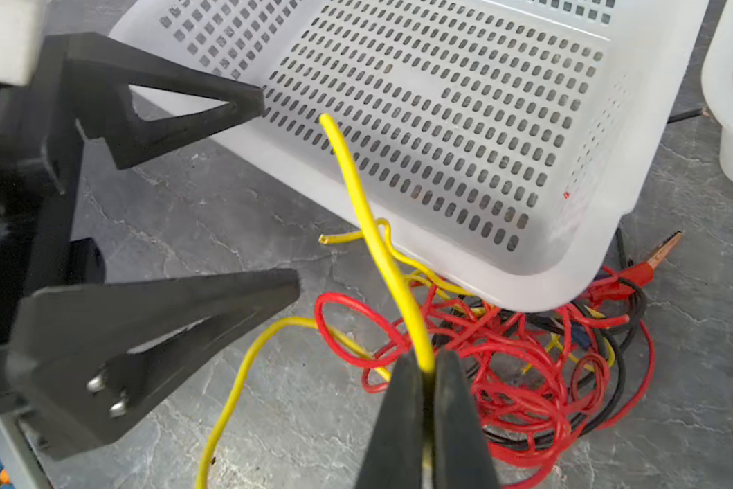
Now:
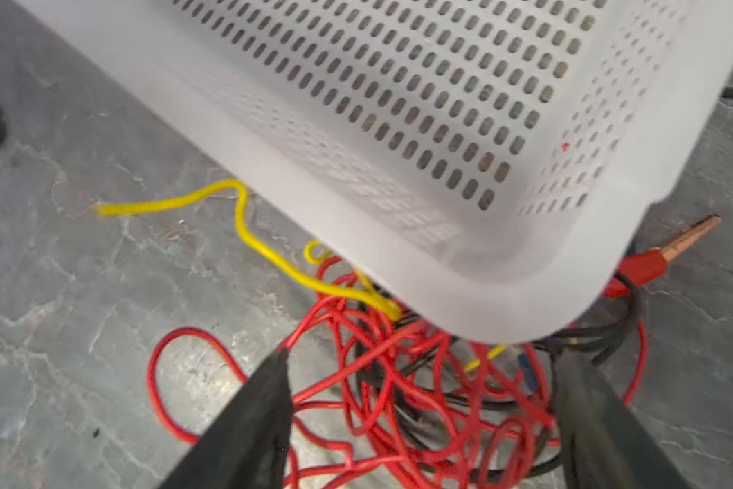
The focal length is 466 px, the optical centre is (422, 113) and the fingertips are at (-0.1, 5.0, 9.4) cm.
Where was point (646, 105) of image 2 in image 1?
[615, 152]
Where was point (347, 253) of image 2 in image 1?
[431, 262]
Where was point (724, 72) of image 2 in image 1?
[659, 128]
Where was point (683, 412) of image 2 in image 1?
[682, 395]
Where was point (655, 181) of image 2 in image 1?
[625, 199]
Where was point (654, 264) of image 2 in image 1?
[644, 272]
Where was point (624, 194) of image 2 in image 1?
[604, 209]
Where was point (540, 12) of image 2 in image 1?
[539, 99]
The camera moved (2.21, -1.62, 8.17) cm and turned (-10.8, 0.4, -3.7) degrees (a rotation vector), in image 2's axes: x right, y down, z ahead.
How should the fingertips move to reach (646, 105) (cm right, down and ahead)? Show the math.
Match in image 1: (615, 152)
Lens distortion: small
With the camera's turn undone = (615, 152) rotated by (10.8, -0.4, 3.7) degrees = (611, 76)
Disparity in x = 611 - 646 = -35 px
Pixels from centre = 611 - 422 = 189 px
Depth = (focal length · move right - pixels from centre · move ahead) / disparity = (466 · 2.21 - 189 · 8.17) / (-35) = (1029.86 - 1544.13) / (-35) = -514.27 / (-35) = 14.7 cm
Right of the camera = (x - centre x) · depth / focal length = (646 - 422) · 14.7 / 466 = 7.1 cm
Down from the camera = (y - centre y) · depth / focal length = (105 - 113) · 14.7 / 466 = -0.3 cm
Offset = (right, down, depth) - fingertips = (7.1, -0.3, 14.7) - (-0.1, 5.0, 9.4) = (7.2, -5.3, 5.3) cm
Between the fingers? no
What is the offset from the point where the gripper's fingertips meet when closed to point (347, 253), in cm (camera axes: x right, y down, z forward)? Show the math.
Match in image 1: (431, 262)
Lens distortion: small
With the camera's turn undone = (431, 262) rotated by (10.8, -0.4, 3.7) degrees = (421, 170)
Disparity in y = 170 - 253 = -83 px
Pixels from centre = 170 - 113 = 57 px
Depth = (focal length · move down - pixels from centre · move ahead) / disparity = (466 · (-1.62) - 57 · 8.17) / (-83) = (-754.92 - 465.69) / (-83) = -1220.61 / (-83) = 14.7 cm
Right of the camera ≈ -2.4 cm
Down from the camera ≈ 4.1 cm
Offset = (right, down, depth) - fingertips = (-2.4, 4.1, 14.7) - (-0.1, 5.0, 9.4) = (-2.3, -0.9, 5.3) cm
Between the fingers? no
